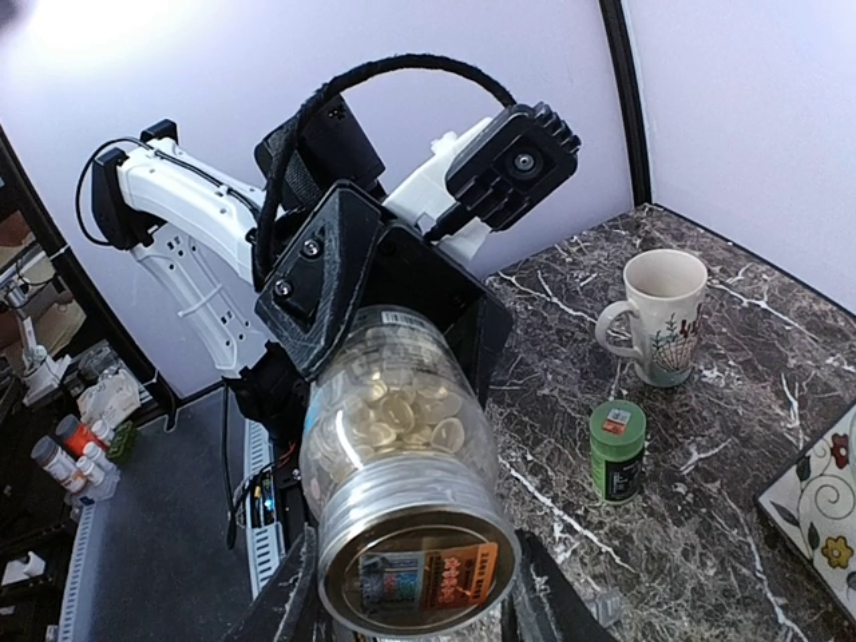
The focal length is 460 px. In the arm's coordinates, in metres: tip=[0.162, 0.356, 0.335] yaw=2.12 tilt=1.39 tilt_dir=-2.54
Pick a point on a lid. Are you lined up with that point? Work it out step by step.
Lid: at (617, 421)
Spot straight below the gripper: (416, 554)
Gap right in the picture ~ 0.108 m
Gap up in the picture ~ 0.192 m
Picture right, in the arm's axes = (cos(yaw), sin(yaw)) = (cos(2.12), sin(2.12)) = (-0.522, 0.853)
Picture up, in the arm's axes = (-sin(yaw), cos(yaw)) = (-0.853, -0.522)
Move = gap right * picture right + gap up * picture up = 0.108 * (-0.522, 0.853) + 0.192 * (-0.853, -0.522) = (-0.220, -0.008) m
Target = tip + move = (0.162, 0.356) + (-0.220, -0.008) = (-0.058, 0.348) m
Length of the move = sqrt((-0.220)**2 + (-0.008)**2) = 0.220 m
Lined up (within 0.02 m)? 0.220 >= 0.02, so no
